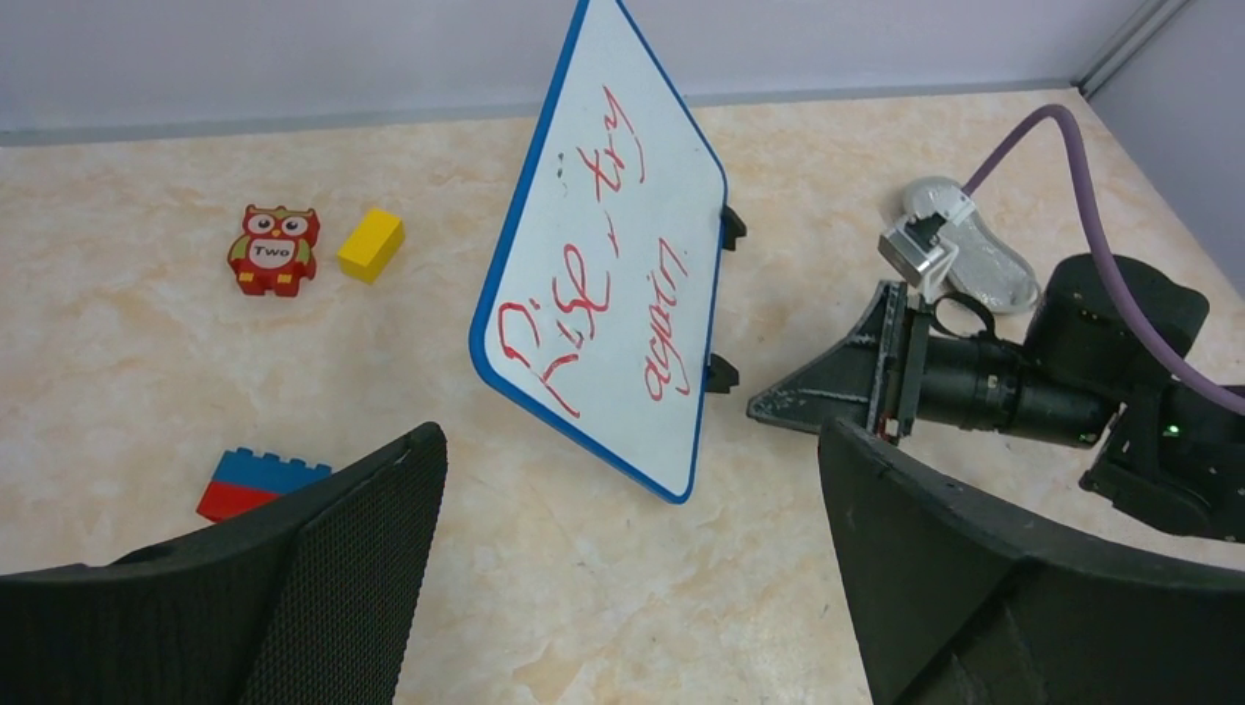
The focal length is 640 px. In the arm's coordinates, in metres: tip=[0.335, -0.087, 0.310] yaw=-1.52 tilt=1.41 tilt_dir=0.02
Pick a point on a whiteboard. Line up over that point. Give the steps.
Whiteboard: at (593, 312)
Spot straight below the gripper: (553, 619)
Offset right in the picture ≈ 0.004 m
Offset up in the picture ≈ 0.139 m
Picture right, in the arm's axes = (cos(yaw), sin(yaw)) = (cos(-1.52), sin(-1.52)) = (0.051, -0.999)
Picture up, in the arm's axes = (-sin(yaw), cos(yaw)) = (0.999, 0.051)
Move = offset right * picture right + offset up * picture up = 0.004 * (0.051, -0.999) + 0.139 * (0.999, 0.051) = (0.139, 0.003) m
Target = tip + move = (0.335, -0.087) + (0.139, 0.003) = (0.474, -0.084) m
Length of the move = sqrt(0.139^2 + 0.003^2) = 0.139 m
Lined up to begin with (within 0.02 m)? 0.139 >= 0.02, so no
